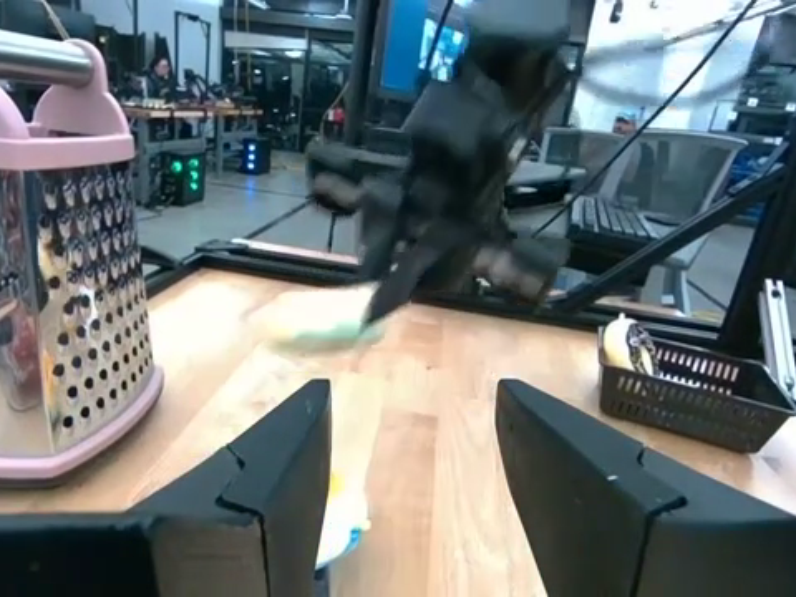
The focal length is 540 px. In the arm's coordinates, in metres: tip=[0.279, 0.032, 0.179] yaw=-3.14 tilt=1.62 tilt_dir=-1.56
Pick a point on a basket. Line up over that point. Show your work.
Basket: pixel (713, 398)
Where the gripper would land: below the image
Offset right in the image ~ 0.299 m
Offset up in the image ~ 0.311 m
Image right, in the arm's axes = (cos(yaw), sin(yaw)) = (cos(-3.14), sin(-3.14)) = (-1.000, -0.002)
Image up, in the arm's axes = (-sin(yaw), cos(yaw)) = (0.002, -1.000)
Move = offset right * image right + offset up * image up = 0.299 * (-1.000, -0.002) + 0.311 * (0.002, -1.000) = (-0.298, -0.312) m
Target = tip + move = (0.279, 0.032) + (-0.298, -0.312) = (-0.019, -0.280) m
Distance to move = sqrt((-0.298)**2 + (-0.312)**2) = 0.431 m
Lined up before moving (within 0.02 m)? 0.431 >= 0.02, so no
